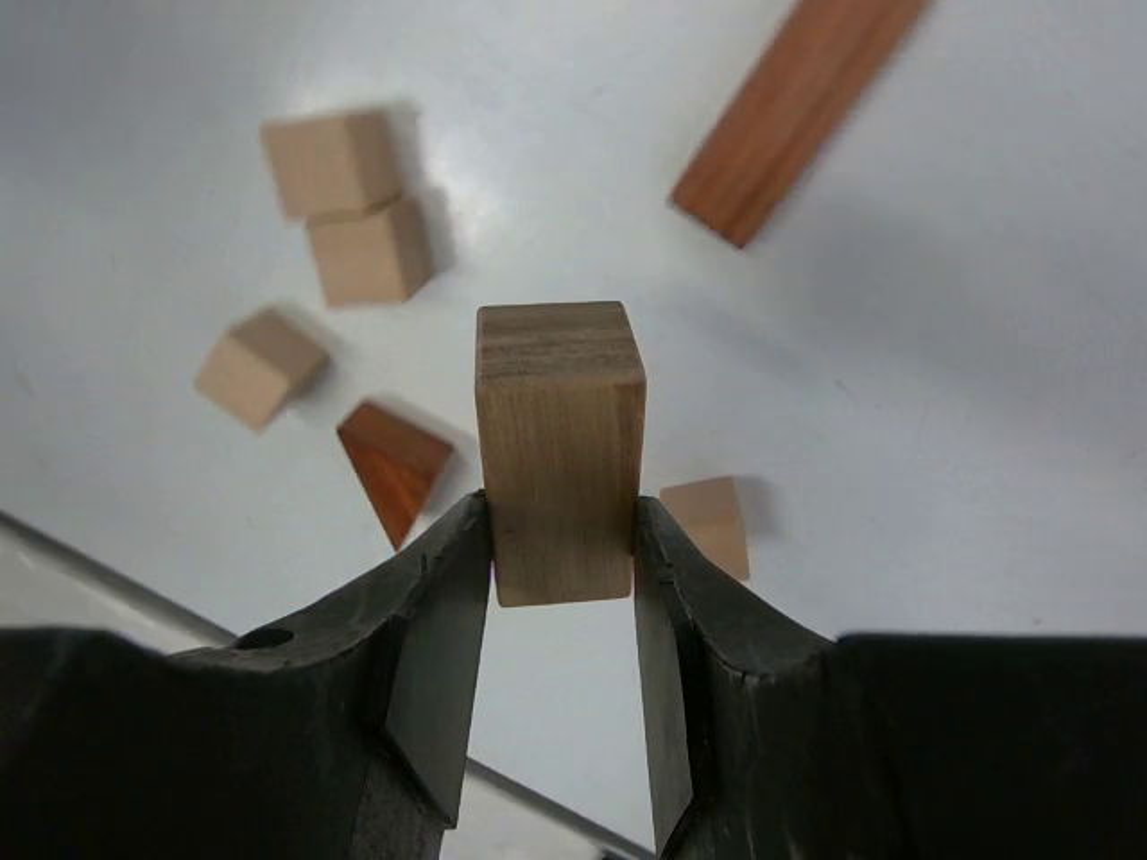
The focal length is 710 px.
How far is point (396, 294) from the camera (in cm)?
23.7
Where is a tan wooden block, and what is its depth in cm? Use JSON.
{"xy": [560, 421], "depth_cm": 12.7}
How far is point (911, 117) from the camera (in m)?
0.220
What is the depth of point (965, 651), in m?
0.033
